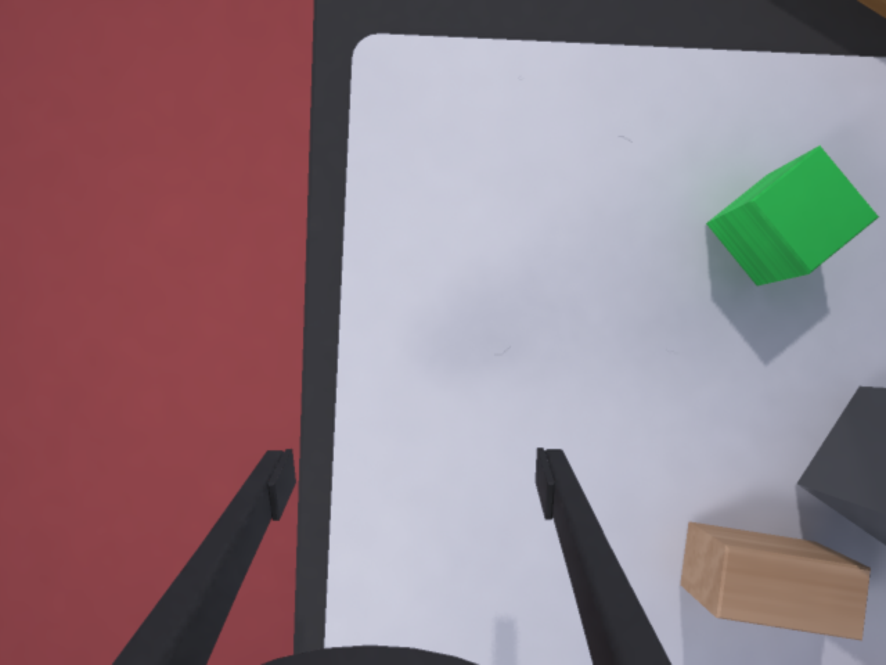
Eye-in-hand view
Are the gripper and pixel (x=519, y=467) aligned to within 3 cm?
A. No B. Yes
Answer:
A
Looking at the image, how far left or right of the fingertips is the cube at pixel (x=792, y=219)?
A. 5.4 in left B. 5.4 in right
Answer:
B
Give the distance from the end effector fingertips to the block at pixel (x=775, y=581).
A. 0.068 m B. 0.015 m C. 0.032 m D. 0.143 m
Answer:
D
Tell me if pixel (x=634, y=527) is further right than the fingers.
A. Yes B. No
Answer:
A
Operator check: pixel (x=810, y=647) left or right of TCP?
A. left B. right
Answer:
B
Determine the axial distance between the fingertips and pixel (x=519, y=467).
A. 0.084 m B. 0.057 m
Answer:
B
